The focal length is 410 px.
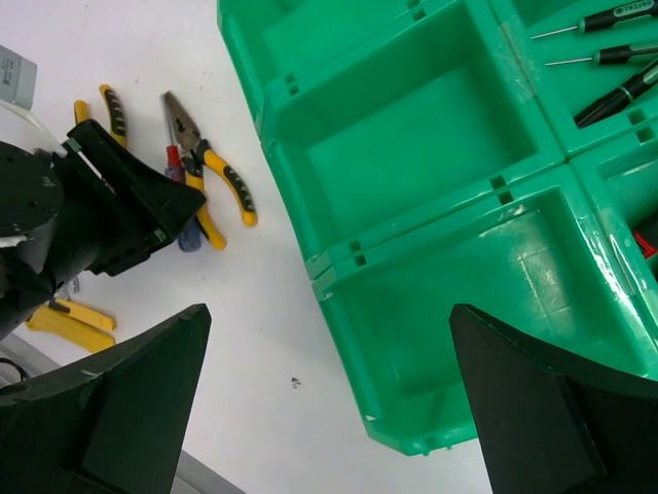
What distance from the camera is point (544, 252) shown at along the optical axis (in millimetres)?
275

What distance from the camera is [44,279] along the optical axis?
0.755 feet

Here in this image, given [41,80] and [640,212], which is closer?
[640,212]

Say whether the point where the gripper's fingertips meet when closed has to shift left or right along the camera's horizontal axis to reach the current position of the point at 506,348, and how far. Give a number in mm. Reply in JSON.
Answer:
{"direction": "right", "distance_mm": 46}

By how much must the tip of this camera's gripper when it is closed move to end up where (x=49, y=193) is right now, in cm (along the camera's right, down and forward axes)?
(-13.0, -4.9, 3.7)

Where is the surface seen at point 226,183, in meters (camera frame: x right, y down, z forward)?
(-0.099, -0.061, 0.372)

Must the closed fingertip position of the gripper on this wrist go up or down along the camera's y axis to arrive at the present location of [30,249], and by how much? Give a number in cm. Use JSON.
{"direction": "up", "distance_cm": 2.3}

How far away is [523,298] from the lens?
0.914ft

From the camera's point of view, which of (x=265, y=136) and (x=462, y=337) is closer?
(x=462, y=337)

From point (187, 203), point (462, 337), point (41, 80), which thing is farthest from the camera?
point (41, 80)

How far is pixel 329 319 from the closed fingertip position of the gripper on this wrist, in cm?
14.3

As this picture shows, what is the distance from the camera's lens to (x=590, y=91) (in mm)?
268

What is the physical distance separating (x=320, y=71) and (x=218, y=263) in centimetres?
19.8

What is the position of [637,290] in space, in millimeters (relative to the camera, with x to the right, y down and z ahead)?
(146, 20, 192)

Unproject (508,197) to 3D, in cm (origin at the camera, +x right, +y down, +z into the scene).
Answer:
(9.4, -2.8, 21.8)

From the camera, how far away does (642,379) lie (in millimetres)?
77

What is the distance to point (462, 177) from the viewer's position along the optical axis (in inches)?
11.63

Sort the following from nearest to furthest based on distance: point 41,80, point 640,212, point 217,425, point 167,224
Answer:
point 640,212
point 167,224
point 217,425
point 41,80

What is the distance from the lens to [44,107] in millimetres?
465

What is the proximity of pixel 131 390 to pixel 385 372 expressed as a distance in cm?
22.9

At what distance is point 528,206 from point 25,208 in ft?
0.853

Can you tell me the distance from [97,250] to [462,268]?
0.255m

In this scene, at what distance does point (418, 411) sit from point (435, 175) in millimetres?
168

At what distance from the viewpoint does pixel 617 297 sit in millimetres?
196

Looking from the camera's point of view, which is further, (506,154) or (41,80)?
(41,80)

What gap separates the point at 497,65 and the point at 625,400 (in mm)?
206

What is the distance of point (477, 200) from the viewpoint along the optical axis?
0.220 m
